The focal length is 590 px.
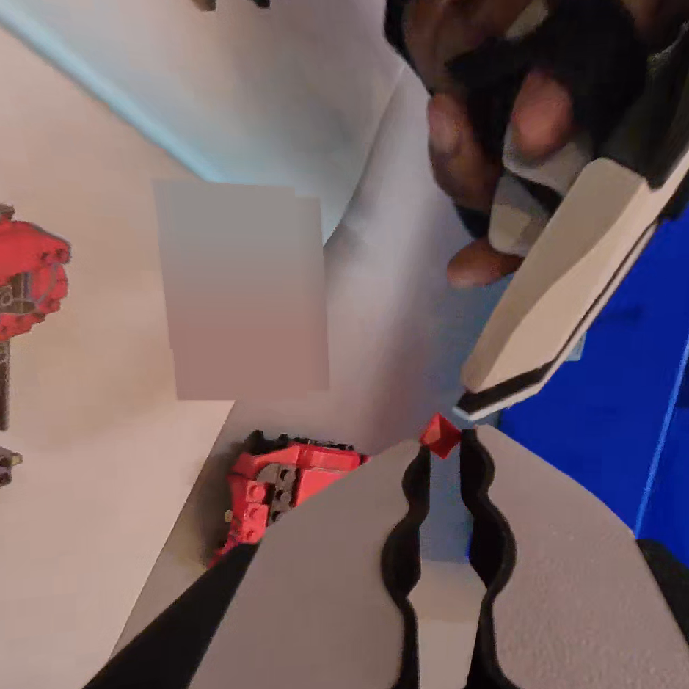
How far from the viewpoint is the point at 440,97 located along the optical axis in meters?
0.170

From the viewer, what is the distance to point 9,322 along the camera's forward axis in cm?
20.3

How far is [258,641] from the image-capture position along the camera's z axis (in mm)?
74

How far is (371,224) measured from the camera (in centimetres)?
26.8

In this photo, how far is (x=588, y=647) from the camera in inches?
2.54

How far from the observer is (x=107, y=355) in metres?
0.216

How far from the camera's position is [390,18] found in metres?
0.211

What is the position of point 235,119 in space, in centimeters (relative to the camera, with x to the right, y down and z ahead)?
(-3.1, -6.9, 23.3)

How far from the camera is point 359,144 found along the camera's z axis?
0.261 metres

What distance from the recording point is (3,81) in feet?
0.668
